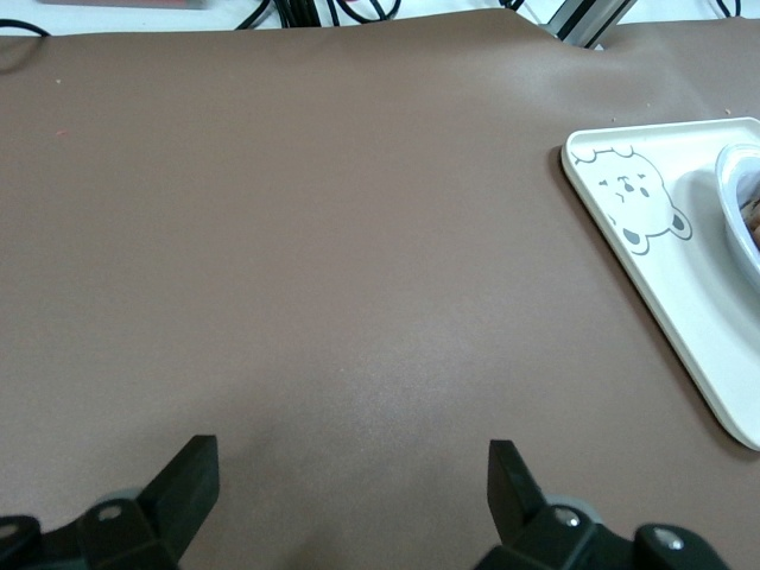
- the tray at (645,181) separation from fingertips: 353 millimeters
